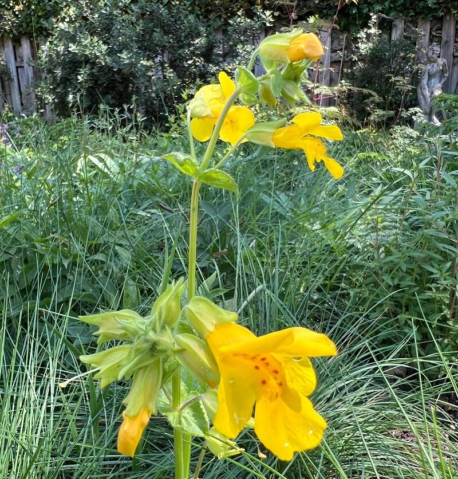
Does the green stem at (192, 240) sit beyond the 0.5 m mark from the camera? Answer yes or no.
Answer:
No
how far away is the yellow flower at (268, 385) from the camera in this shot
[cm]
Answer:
19.9 cm
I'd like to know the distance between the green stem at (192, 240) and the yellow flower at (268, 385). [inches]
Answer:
1.9 in
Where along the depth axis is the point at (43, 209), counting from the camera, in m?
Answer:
0.308 m
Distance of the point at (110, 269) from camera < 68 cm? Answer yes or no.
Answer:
Yes
